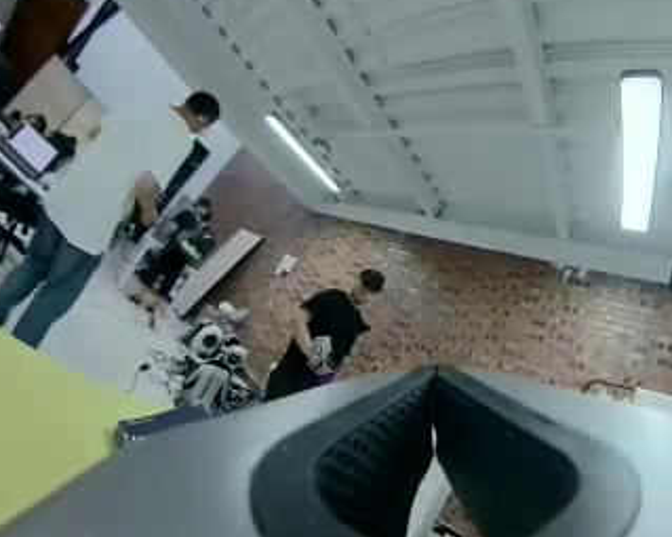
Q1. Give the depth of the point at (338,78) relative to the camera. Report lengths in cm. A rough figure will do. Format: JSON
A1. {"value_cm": 231}

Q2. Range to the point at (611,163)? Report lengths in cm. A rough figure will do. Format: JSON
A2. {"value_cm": 157}

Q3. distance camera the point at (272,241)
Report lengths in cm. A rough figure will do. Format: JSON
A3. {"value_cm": 533}

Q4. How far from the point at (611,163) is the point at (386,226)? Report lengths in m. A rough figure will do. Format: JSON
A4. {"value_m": 2.64}

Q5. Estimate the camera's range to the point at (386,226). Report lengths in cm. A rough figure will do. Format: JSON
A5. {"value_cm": 388}

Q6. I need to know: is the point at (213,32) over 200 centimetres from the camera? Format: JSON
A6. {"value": true}

